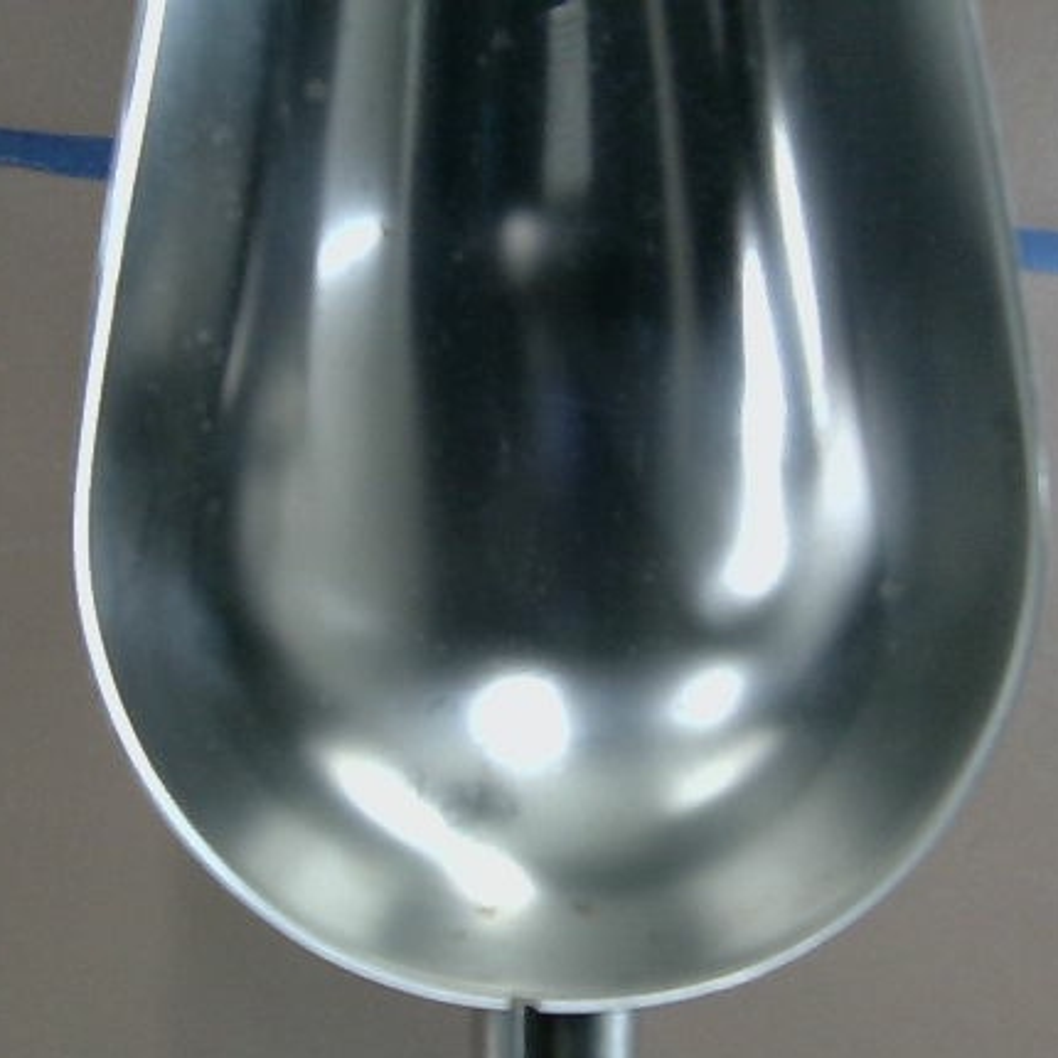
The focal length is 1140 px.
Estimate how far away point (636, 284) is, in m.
0.163
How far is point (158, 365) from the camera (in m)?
0.157
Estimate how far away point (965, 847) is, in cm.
29.4
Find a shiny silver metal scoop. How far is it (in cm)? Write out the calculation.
Location: (483, 453)
Edge pixels: (77, 506), (1037, 506)
Size in the image = 1037 − 77 = 960 px
Physical size ≈ 12.8 cm
Depth = focal length × physical size ÷ size in the image = 1140 × 12.8 ÷ 960 = 15.2 cm
